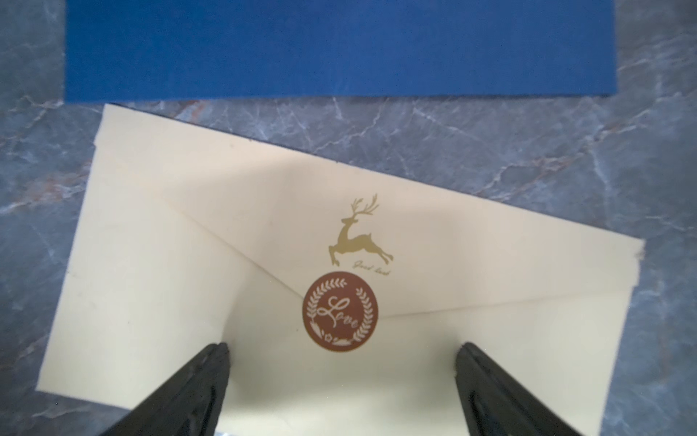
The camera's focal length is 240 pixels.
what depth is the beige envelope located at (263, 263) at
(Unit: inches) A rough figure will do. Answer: About 4 inches.
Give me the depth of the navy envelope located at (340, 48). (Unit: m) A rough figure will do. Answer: Roughly 0.10 metres.
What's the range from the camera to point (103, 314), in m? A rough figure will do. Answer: Somewhere near 0.10 metres.
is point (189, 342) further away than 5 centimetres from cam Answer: Yes
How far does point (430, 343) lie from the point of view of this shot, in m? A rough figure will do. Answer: About 0.10 metres.
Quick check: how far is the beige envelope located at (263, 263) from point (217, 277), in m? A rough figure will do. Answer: Close to 0.02 metres.
